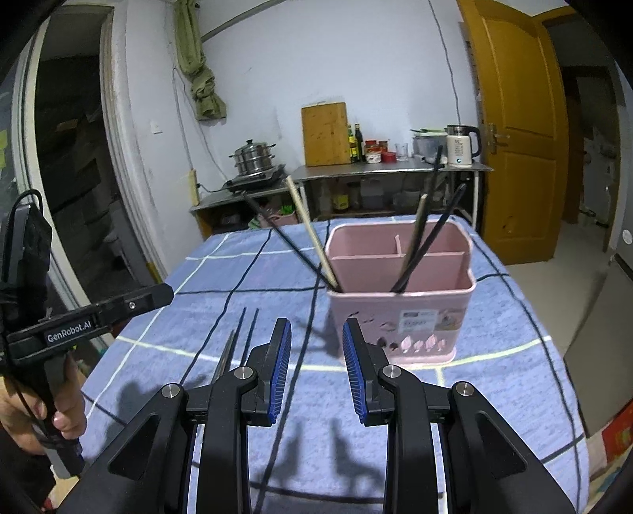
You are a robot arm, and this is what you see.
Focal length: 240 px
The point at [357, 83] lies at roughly 127.4cm from the camera.
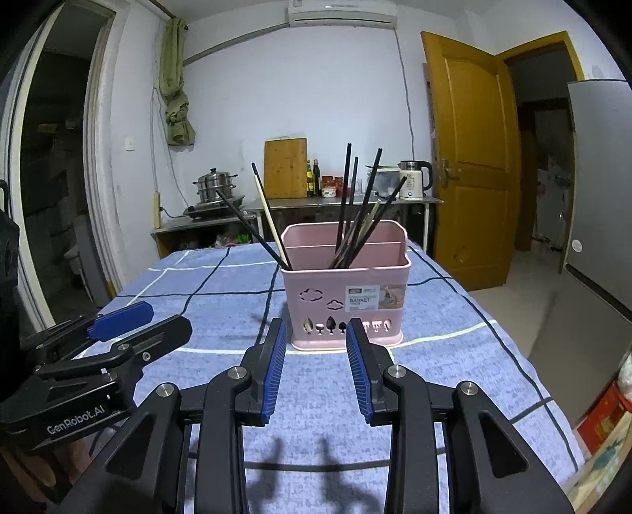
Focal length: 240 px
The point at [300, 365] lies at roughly 27.1cm from the camera.
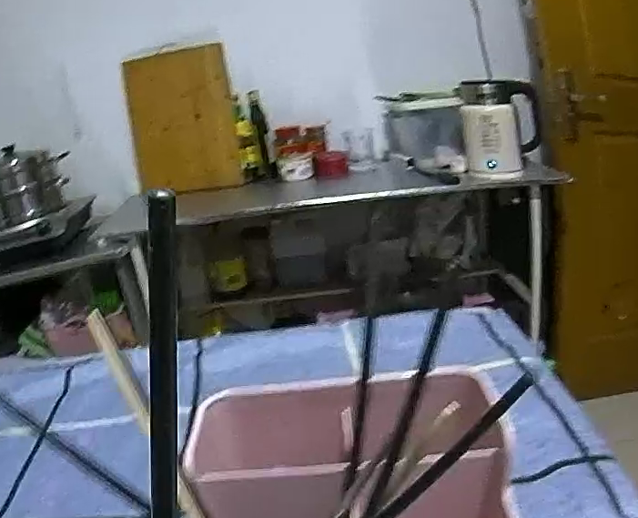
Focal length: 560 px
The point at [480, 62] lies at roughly 168.3cm from the camera.
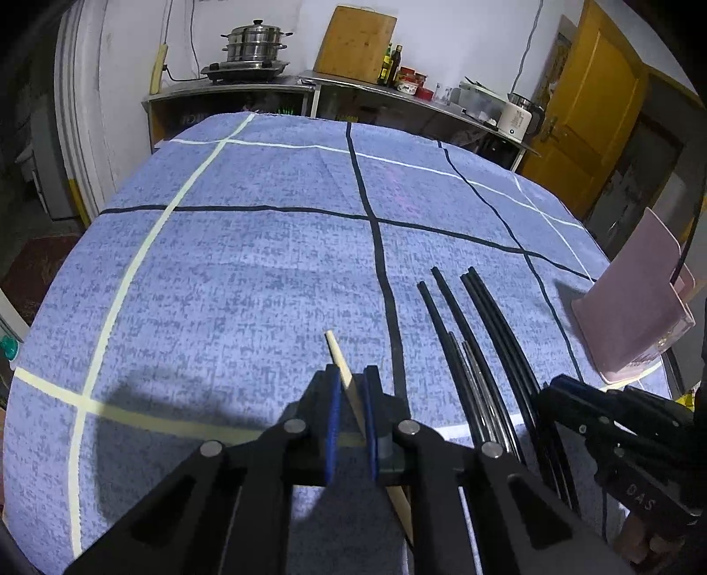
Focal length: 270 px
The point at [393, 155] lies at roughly 32.2cm from the camera.
